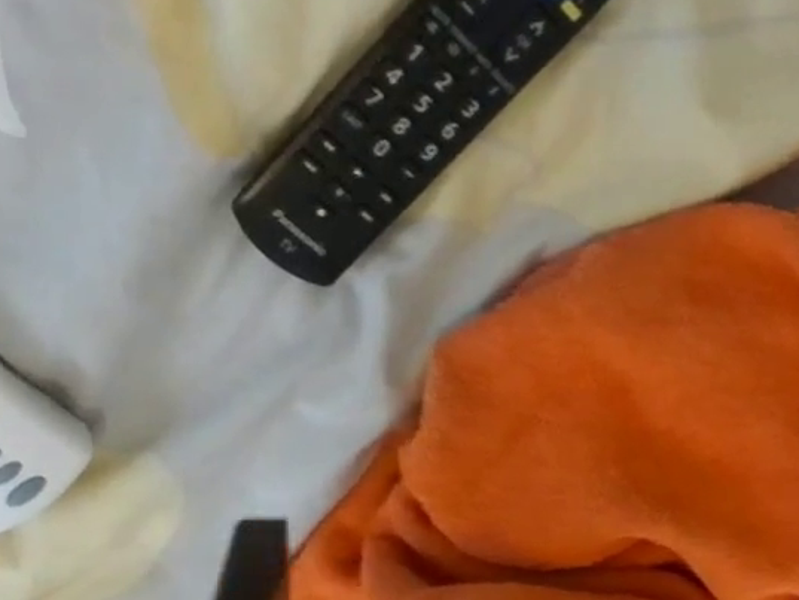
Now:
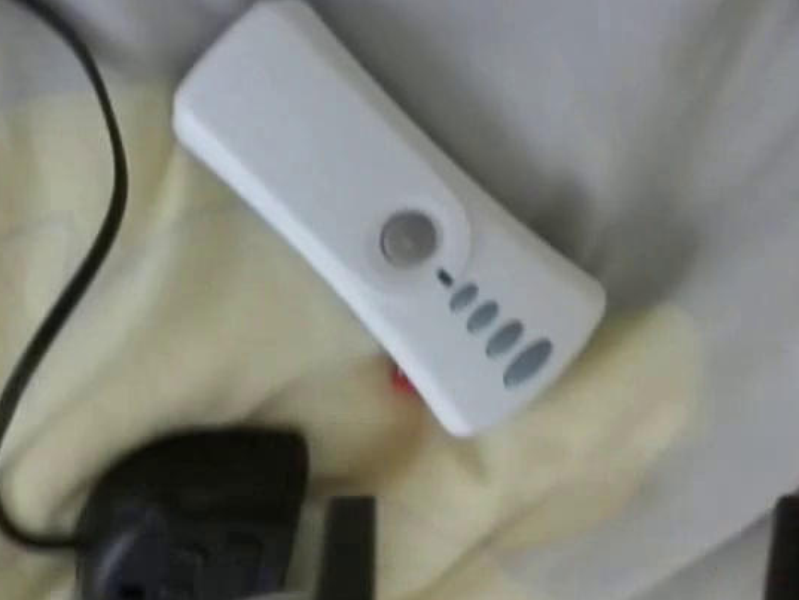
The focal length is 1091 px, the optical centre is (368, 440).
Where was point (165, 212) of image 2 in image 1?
out of view
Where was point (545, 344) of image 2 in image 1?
[39, 479]
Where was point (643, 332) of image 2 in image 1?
[128, 470]
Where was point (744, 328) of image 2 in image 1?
[208, 471]
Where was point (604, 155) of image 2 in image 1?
[91, 348]
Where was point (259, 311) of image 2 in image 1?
out of view
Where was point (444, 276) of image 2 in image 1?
out of view
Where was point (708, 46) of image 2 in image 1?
[165, 285]
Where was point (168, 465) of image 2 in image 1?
out of view
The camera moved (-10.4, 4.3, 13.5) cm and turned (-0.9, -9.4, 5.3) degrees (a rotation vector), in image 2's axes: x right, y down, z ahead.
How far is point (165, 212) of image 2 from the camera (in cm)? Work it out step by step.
Match in image 1: out of view, so can't triangulate
Depth ≈ 30.4 cm
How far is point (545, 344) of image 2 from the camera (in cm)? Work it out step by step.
Match in image 1: (39, 479)
Lens distortion: small
With the camera's turn undone = (39, 479) rotated by (0.9, 9.4, -5.3) degrees = (231, 482)
Disparity in x = 231 − 545 = -314 px
Pixels from centre = 231 − 368 = -137 px
Depth = (focal length × move right − pixels from centre × move ahead) / disparity = (1091 × (-10.4) − (-137) × 13.5) / (-314) = (-11346.4 − (-1849.5)) / (-314) = -9496.9 / (-314) = 30.2 cm
